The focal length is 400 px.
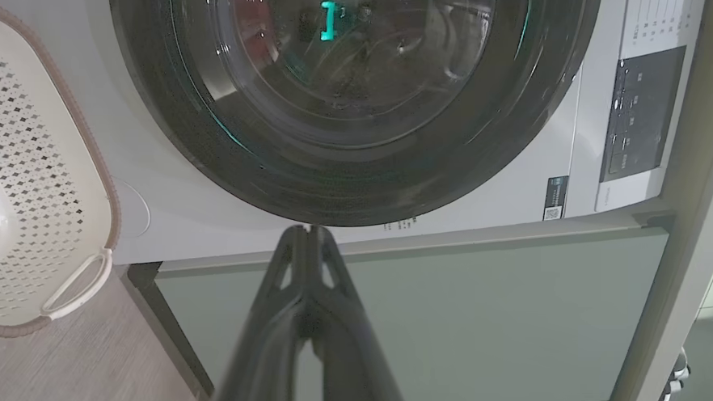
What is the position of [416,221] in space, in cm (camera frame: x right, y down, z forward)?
(8.0, 2.8, 54.8)

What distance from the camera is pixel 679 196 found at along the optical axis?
21.57 inches

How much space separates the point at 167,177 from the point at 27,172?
0.574 ft

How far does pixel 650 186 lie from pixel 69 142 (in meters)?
0.746

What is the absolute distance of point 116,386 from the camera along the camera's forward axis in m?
0.665

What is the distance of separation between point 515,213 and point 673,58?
24.0cm

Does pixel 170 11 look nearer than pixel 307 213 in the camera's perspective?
Yes

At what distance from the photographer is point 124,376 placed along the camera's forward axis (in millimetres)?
688

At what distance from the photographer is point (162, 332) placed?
81.0 centimetres

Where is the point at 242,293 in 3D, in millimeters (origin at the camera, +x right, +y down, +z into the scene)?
(-194, 159, 666)

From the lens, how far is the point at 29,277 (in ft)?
1.326

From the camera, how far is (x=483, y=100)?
45.1 centimetres

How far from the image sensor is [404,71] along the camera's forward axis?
462mm

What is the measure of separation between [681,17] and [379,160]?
34.7 cm

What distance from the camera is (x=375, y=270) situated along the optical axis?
61.7cm

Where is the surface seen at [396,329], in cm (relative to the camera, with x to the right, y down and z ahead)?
(6.7, 21.9, 69.1)

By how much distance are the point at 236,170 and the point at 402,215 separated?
0.710ft

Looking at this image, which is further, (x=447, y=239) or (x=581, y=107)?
(x=447, y=239)

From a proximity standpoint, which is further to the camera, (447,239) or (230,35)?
(447,239)

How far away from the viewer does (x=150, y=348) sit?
30.39 inches

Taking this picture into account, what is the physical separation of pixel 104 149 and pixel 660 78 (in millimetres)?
701
